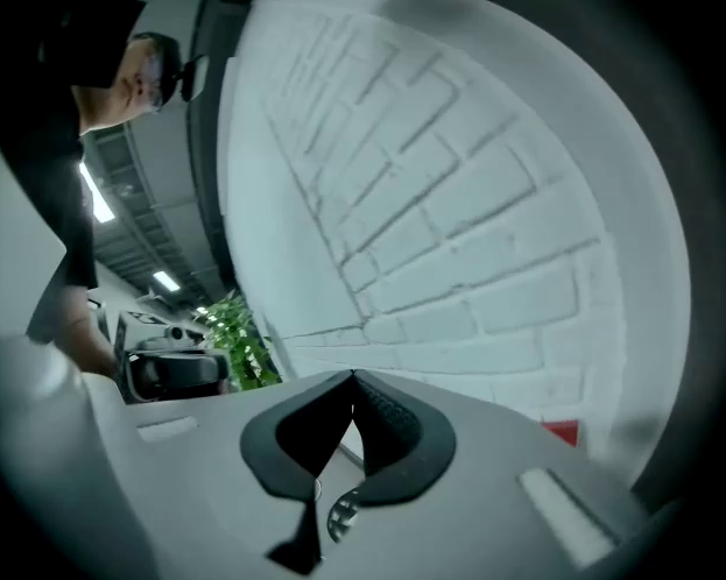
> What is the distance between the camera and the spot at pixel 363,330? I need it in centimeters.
38.9 centimeters
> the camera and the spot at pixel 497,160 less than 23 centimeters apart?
Yes
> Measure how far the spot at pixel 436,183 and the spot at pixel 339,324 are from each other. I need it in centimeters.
37.8 centimeters
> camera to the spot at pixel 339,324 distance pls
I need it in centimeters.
45.4 centimeters
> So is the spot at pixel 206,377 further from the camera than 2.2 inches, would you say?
Yes
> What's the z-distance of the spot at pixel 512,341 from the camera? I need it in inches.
6.7 inches
